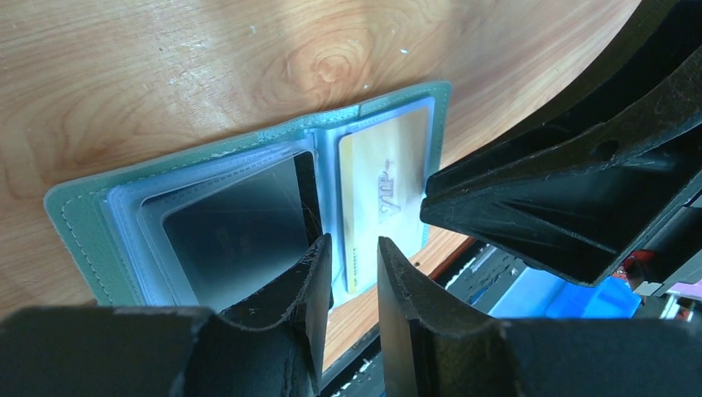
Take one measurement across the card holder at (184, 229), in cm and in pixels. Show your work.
Actual span ~ 14.3 cm
Opposite edges: (84, 276), (425, 181)
Span in pixels = sqrt((425 - 84)**2 + (276 - 181)**2) = 354 px
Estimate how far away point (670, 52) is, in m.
0.122
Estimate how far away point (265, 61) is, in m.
0.113
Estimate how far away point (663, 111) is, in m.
0.105
